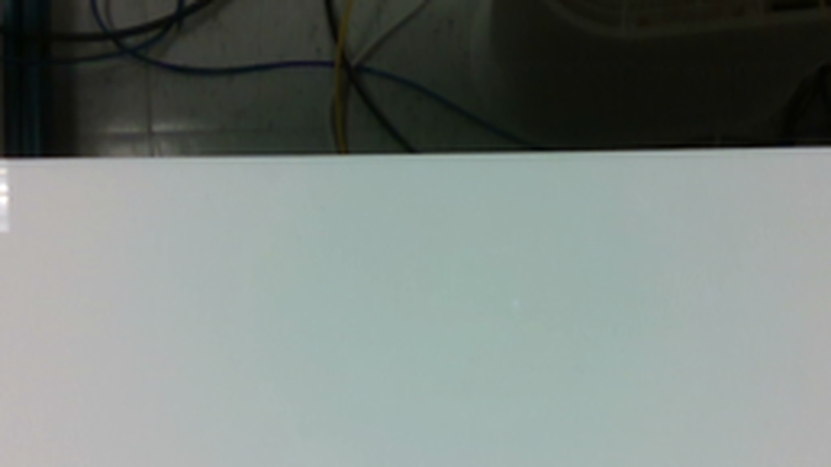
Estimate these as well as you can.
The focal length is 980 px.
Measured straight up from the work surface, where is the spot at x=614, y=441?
0.000 m.
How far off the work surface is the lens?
0.320 m.
